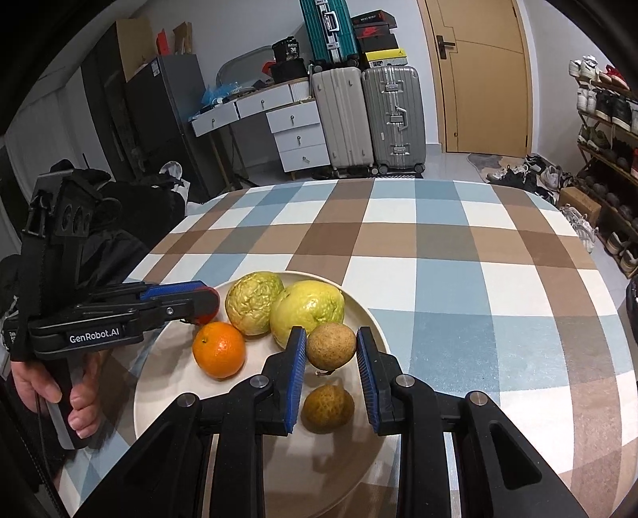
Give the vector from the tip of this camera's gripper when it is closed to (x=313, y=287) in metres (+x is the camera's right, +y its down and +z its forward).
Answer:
(-0.012, -0.030, 0.027)

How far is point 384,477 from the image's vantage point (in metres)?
0.10

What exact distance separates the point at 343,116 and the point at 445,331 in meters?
1.56

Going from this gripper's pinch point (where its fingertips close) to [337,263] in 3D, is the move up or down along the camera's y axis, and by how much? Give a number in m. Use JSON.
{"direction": "up", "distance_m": 0.049}

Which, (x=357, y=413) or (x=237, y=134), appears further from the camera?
(x=237, y=134)

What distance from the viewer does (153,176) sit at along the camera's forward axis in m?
0.73

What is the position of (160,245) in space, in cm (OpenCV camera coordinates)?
(-33.1, -6.1, 39.0)

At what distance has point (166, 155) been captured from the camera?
5.163 ft

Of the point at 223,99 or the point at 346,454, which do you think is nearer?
the point at 346,454

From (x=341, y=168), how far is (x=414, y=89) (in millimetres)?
759

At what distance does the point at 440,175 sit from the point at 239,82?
1.82 meters

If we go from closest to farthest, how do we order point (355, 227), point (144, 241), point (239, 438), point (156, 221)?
point (239, 438)
point (355, 227)
point (144, 241)
point (156, 221)

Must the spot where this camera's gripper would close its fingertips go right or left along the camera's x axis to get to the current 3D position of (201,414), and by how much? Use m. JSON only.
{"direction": "left", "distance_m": 0.042}

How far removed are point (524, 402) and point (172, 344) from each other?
0.926ft

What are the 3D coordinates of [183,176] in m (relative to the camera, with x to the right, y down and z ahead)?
(-1.263, -0.856, 1.690)

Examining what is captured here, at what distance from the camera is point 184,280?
0.28 meters

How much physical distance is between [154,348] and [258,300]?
11.4 centimetres

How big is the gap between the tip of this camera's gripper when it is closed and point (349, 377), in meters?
0.04

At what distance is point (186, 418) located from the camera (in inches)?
2.08

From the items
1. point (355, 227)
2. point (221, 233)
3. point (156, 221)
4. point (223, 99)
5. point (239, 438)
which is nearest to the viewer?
point (239, 438)

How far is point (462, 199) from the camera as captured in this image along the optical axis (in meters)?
0.30

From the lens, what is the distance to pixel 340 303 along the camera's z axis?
15.8cm

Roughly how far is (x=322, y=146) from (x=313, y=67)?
0.58 m

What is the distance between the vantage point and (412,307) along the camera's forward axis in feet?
0.62

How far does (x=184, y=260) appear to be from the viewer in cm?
32.0

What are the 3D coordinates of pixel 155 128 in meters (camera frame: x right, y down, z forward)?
(-1.483, -1.256, 1.382)

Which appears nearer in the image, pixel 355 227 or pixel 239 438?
pixel 239 438
